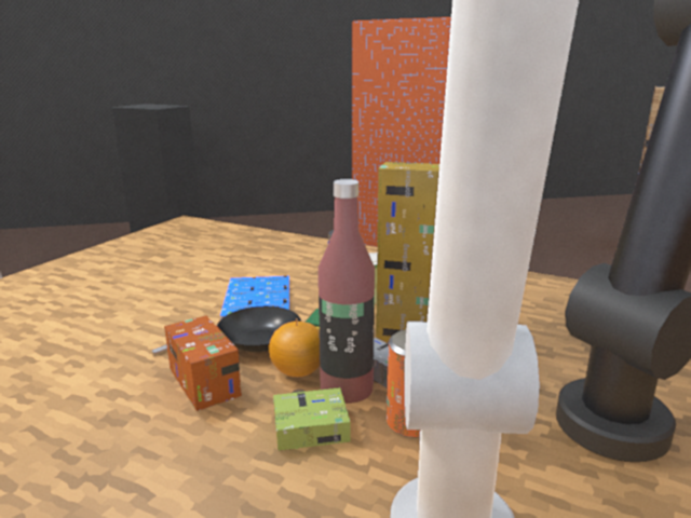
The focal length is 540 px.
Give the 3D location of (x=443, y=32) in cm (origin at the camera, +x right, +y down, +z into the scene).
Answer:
(37.3, -86.4, 205.3)

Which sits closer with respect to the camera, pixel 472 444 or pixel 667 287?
pixel 472 444

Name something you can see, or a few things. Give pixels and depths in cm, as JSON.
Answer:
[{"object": "book", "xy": [256, 292], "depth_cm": 107.0}, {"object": "bowl", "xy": [255, 326], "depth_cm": 93.9}, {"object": "box", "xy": [311, 419], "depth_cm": 65.9}]

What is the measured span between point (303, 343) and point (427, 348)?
36.3cm

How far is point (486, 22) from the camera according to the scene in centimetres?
29.2

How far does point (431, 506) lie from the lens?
18.98 inches

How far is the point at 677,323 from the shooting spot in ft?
1.893

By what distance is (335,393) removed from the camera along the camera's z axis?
71.0cm

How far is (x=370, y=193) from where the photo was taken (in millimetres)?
2410

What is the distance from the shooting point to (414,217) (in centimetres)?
80.6

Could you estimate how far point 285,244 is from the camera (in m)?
1.379

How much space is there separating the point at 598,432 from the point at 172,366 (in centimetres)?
58.4

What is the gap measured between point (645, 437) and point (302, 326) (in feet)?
1.491

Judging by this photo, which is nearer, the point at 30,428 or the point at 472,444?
the point at 472,444

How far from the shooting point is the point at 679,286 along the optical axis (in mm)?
588

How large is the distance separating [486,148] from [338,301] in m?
0.395

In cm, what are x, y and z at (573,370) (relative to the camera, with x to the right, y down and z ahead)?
(34.7, 17.0, 81.6)

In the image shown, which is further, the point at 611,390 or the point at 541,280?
the point at 541,280
